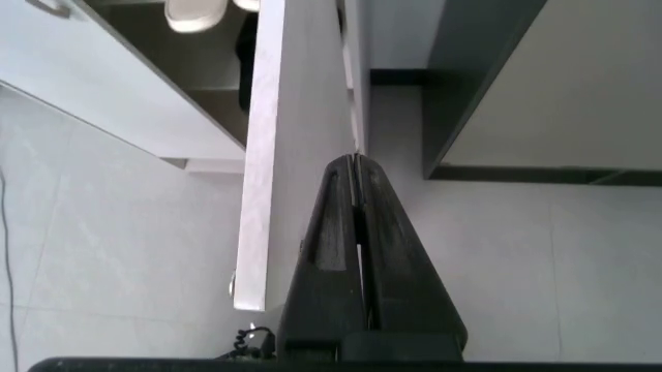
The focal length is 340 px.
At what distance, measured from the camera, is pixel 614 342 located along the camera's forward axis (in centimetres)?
85.2

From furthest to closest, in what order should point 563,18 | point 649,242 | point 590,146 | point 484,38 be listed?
point 649,242, point 590,146, point 484,38, point 563,18

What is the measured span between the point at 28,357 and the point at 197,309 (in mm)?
590

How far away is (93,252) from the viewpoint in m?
1.102

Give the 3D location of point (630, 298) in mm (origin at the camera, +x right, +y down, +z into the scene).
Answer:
(790, 299, 863)

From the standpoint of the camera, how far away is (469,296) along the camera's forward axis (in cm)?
92.1

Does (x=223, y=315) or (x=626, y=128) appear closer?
(x=626, y=128)

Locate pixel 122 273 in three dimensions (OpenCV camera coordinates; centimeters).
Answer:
(-65.3, 28.9, 107.6)

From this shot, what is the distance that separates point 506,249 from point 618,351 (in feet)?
1.176

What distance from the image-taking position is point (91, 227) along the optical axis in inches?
43.96

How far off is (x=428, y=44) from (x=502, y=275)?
65.1 cm

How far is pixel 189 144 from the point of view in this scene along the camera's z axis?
808mm

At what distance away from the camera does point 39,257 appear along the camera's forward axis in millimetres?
1128

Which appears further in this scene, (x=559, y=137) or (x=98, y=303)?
(x=98, y=303)

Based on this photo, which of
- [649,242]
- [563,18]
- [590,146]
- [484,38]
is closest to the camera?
[563,18]

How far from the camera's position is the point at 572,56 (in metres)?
0.369

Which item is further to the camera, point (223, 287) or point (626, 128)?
point (223, 287)

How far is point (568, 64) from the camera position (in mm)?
383

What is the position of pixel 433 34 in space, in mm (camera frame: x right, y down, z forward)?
(264, -367, 827)

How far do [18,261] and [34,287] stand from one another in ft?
0.371

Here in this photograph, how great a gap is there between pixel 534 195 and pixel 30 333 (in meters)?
1.616

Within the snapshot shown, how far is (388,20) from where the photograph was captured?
0.811 m

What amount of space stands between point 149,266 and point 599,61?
1.182 meters
